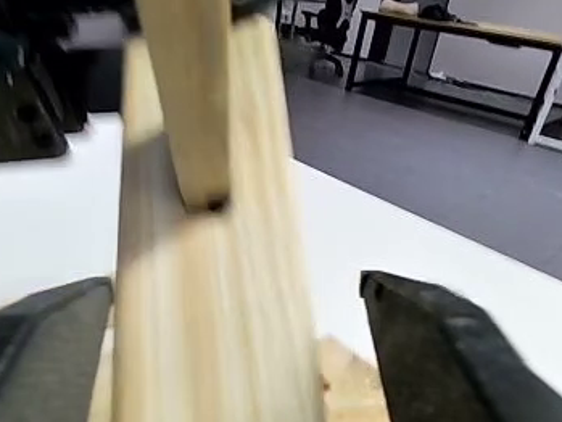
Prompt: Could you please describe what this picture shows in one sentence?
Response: Two dark gripper fingers frame a pale wooden board with another piece of wood standing over it, above a white surface, with a desk and an office chair in the background.

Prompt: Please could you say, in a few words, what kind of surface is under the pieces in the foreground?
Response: A plain white surface

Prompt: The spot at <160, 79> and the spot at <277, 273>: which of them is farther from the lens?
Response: The spot at <277, 273> is further away.

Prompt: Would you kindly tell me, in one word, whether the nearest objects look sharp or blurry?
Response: Blurry

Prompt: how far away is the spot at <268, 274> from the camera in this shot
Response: The spot at <268, 274> sits about 101 millimeters away.

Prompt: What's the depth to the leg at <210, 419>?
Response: 85 millimeters or so.

